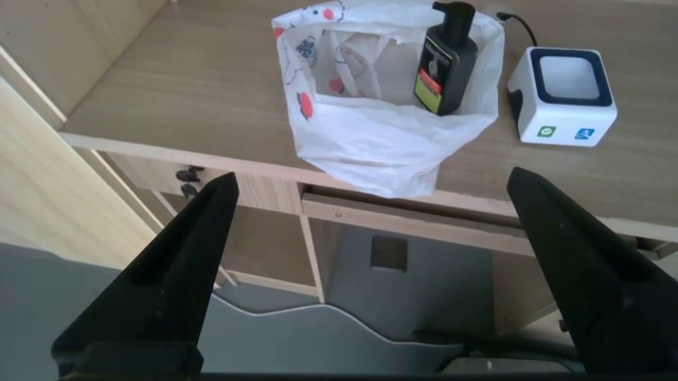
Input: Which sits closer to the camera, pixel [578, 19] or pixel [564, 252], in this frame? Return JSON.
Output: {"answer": "pixel [564, 252]"}
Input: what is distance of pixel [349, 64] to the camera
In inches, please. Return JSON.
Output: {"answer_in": 19.8}
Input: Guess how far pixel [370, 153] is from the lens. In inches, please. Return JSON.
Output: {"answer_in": 14.1}
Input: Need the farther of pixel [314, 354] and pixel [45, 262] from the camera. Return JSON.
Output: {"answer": "pixel [45, 262]"}
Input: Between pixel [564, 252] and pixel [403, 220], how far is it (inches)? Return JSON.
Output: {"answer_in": 16.3}
